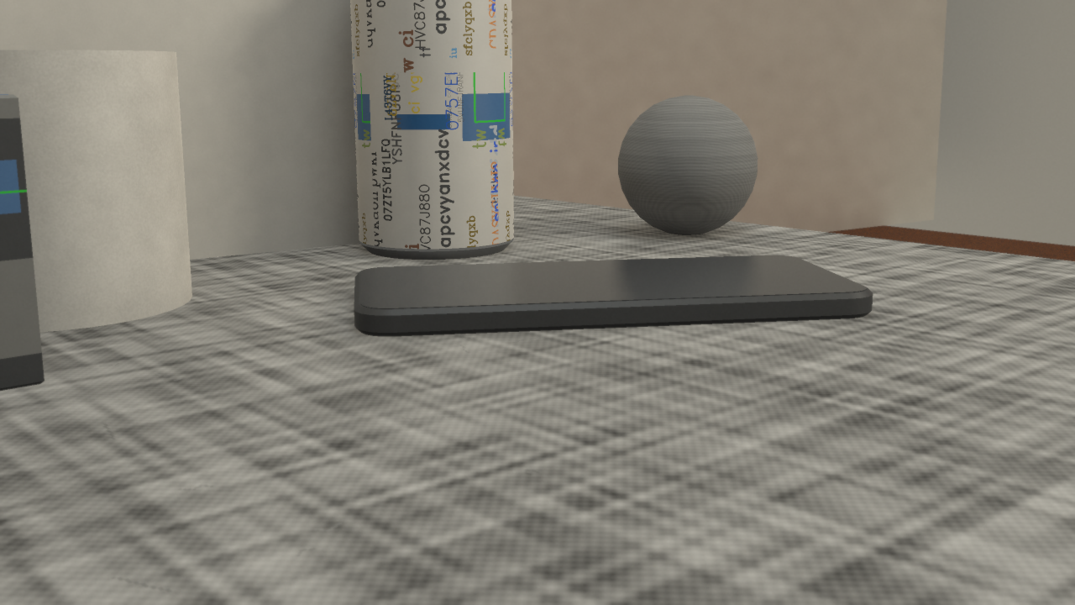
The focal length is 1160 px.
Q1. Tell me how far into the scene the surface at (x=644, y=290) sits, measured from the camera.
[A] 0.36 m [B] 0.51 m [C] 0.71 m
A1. [A]

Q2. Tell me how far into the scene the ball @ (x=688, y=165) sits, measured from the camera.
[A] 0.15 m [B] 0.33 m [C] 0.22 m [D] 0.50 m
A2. [D]

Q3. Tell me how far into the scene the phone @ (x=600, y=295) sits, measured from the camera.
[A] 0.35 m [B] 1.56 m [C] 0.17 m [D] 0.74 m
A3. [A]

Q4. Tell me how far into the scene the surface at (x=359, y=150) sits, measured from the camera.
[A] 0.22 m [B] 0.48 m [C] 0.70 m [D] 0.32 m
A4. [B]

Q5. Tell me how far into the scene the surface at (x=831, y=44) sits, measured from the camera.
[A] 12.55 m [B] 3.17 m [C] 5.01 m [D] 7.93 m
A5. [C]

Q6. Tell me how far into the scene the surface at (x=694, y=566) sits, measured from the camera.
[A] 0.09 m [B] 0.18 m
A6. [B]

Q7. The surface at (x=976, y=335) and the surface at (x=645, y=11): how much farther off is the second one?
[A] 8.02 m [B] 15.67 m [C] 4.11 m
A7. [C]

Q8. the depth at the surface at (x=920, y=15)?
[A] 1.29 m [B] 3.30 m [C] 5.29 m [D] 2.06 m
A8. [C]

